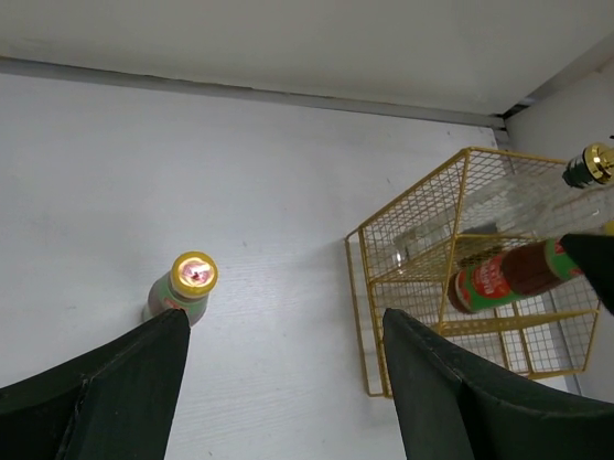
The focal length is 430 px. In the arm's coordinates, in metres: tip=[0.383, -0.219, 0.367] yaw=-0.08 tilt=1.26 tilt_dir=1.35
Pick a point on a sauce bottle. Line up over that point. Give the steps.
Sauce bottle: pixel (184, 287)
Where the gripper would land: (166, 390)
Offset right in the picture ≈ -0.014 m, ignoring height (the point only appears right of the landing spot because of the viewpoint)
Offset up in the picture ≈ 0.058 m
Picture right, in the arm's axes = (cos(yaw), sin(yaw)) = (cos(-0.08), sin(-0.08)) = (0.997, -0.080)
Picture up, in the arm's axes = (-sin(yaw), cos(yaw)) = (0.080, 0.997)
Move = offset right × picture right + offset up × picture up = -0.014 × (0.997, -0.080) + 0.058 × (0.080, 0.997) = (-0.009, 0.059) m
New position = tip + move = (0.383, -0.219) + (-0.009, 0.059) = (0.374, -0.160) m
Length of the move = √((-0.009)² + 0.059²) = 0.060 m
Already lined up (within 0.02 m)? 0.060 ≥ 0.02, so no
